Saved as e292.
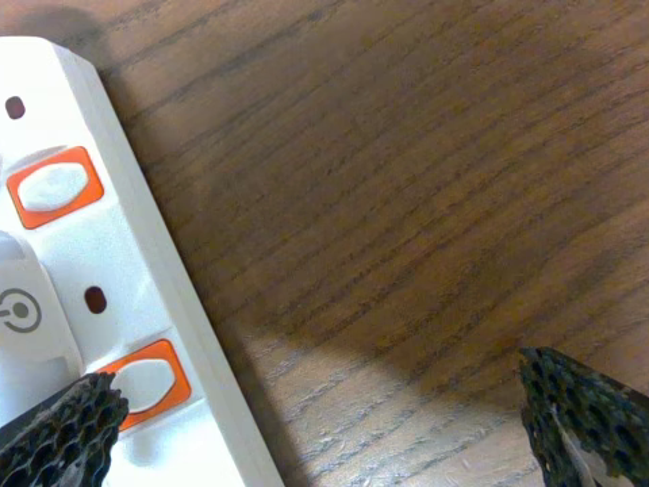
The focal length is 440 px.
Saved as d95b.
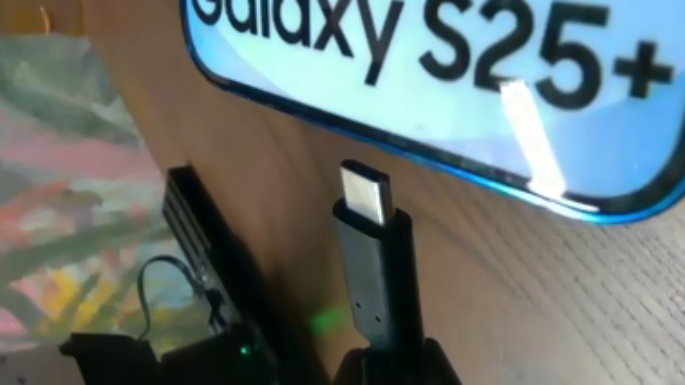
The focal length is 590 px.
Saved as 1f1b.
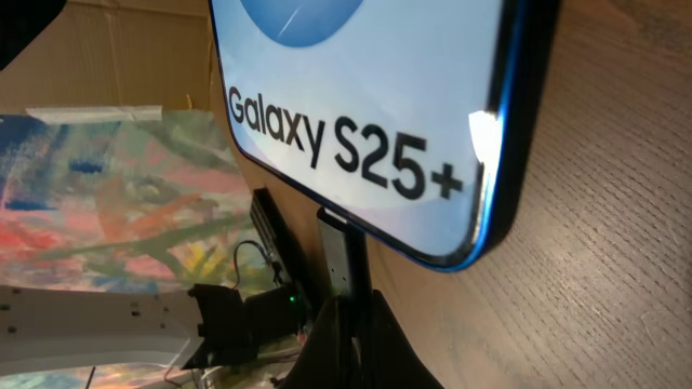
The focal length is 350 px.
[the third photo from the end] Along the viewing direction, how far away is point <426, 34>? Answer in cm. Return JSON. {"result_cm": 11.0}
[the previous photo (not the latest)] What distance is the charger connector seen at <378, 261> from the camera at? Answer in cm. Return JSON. {"result_cm": 8.3}
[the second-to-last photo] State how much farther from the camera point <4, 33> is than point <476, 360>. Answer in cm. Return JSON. {"result_cm": 44.9}
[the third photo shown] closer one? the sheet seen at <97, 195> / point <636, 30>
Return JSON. {"result": "point <636, 30>"}
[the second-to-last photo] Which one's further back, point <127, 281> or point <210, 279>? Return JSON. {"result": "point <127, 281>"}
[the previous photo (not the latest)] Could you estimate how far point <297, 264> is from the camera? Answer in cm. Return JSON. {"result_cm": 43.4}
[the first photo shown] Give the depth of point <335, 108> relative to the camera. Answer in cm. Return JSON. {"result_cm": 11.5}
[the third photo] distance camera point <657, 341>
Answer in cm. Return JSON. {"result_cm": 16.2}
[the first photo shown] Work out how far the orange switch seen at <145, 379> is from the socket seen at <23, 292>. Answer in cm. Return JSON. {"result_cm": 3.3}
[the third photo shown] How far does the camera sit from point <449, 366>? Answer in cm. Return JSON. {"result_cm": 27.8}
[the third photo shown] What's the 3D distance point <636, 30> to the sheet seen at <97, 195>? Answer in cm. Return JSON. {"result_cm": 102.1}
